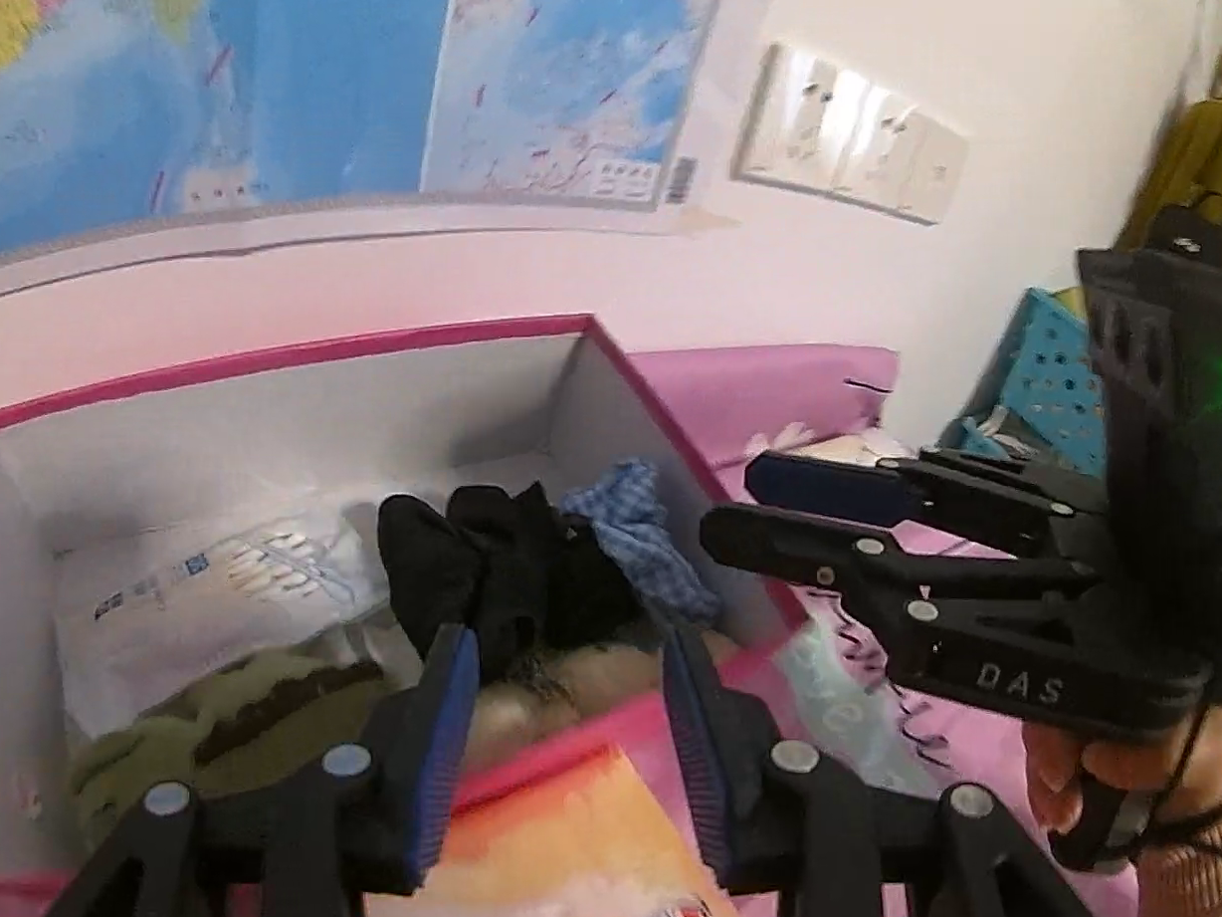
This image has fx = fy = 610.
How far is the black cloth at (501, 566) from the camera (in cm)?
23.8
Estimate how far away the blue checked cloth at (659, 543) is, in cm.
24.8
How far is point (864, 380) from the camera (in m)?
0.493
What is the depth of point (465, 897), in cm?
14.5
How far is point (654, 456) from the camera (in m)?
0.263
